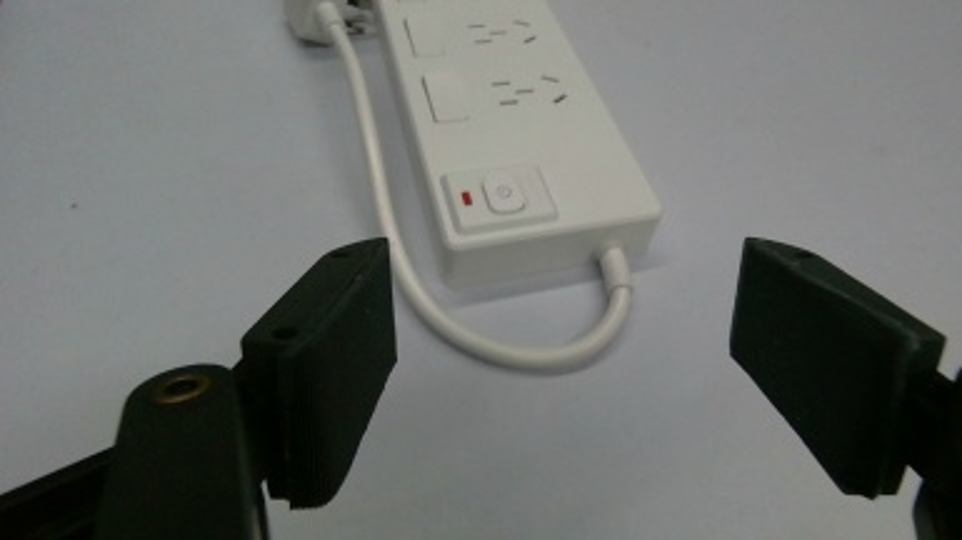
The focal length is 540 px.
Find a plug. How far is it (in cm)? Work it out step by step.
Location: (356, 3)
Opposite edges: (286, 7), (371, 7)
Size in the image = 371 - 286 = 85 px
True size ≈ 4.1 cm
Depth = focal length · true size / size in the image = 540 · 4.1 / 85 = 26.0 cm
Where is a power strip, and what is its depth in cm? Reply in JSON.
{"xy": [538, 188], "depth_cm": 20.5}
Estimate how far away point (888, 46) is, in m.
0.358
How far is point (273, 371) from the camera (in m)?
0.070
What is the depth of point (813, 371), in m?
0.086
